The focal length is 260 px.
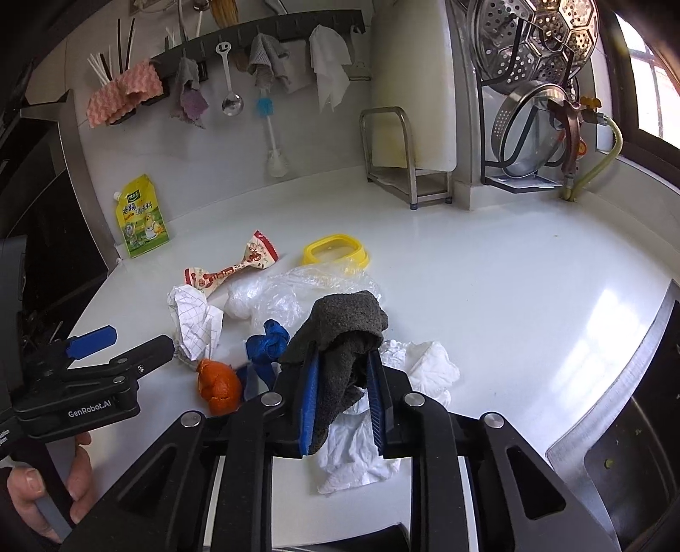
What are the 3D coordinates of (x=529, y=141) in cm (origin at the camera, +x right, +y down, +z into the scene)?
(31.8, -25.0, 30.1)

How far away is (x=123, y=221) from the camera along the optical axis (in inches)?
17.49

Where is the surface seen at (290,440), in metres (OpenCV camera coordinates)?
(-0.014, 0.042, 0.063)

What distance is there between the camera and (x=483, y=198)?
0.362 meters

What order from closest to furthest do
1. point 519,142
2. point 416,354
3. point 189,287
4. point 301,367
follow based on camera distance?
1. point 301,367
2. point 416,354
3. point 189,287
4. point 519,142

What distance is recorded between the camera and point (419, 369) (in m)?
0.143

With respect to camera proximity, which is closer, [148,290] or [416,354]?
[416,354]

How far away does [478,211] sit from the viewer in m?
0.366

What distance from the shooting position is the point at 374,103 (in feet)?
1.435

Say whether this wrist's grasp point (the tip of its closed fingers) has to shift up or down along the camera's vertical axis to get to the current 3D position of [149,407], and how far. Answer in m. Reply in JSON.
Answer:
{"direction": "down", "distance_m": 0.067}

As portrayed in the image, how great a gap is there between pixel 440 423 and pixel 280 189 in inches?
22.06

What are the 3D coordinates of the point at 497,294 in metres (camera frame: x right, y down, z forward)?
(0.147, 0.005, 0.215)

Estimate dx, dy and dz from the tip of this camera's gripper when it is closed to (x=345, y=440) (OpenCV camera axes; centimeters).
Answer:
(0.1, 5.1, 0.5)

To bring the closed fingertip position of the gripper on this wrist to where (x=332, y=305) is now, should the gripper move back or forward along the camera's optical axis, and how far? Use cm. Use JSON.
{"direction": "back", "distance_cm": 2.2}

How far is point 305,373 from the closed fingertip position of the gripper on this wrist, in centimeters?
4.2

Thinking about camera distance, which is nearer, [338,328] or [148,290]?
[338,328]

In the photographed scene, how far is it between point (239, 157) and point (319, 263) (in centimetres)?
38.3

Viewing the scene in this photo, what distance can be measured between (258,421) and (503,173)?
449 millimetres

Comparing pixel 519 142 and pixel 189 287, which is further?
pixel 519 142

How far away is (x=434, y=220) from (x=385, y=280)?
6.41 inches

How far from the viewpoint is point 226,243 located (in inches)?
16.00

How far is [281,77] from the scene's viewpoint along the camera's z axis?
341 millimetres

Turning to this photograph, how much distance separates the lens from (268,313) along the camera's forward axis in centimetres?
20.2

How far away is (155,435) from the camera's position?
0.473 ft

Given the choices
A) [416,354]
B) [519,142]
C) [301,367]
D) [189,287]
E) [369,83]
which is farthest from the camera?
[369,83]

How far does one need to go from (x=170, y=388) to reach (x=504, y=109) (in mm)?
499

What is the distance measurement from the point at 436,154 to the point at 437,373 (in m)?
0.284
